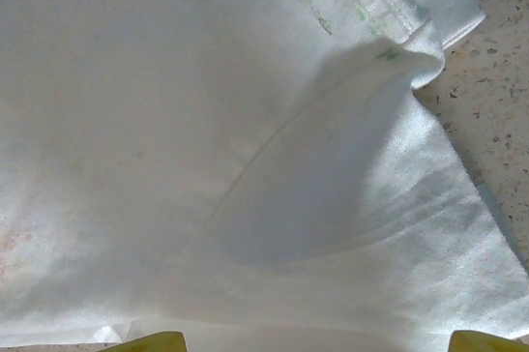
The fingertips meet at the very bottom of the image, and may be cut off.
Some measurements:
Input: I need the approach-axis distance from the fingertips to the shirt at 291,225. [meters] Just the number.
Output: 0.088
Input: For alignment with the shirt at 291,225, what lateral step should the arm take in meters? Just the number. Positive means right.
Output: -0.011
